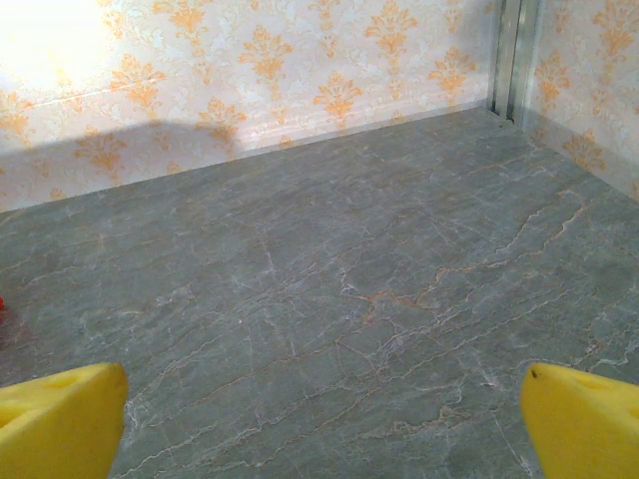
Which of the two, point x=41, y=282 or point x=468, y=152, is further from the camera?

point x=468, y=152

Which of the two, point x=415, y=419 or point x=238, y=137, is further from the camera?

point x=238, y=137

Which of the two, point x=71, y=52 or point x=248, y=228, is further from the camera?

point x=71, y=52

Point x=428, y=172 is how far from the camera?

36.3 cm

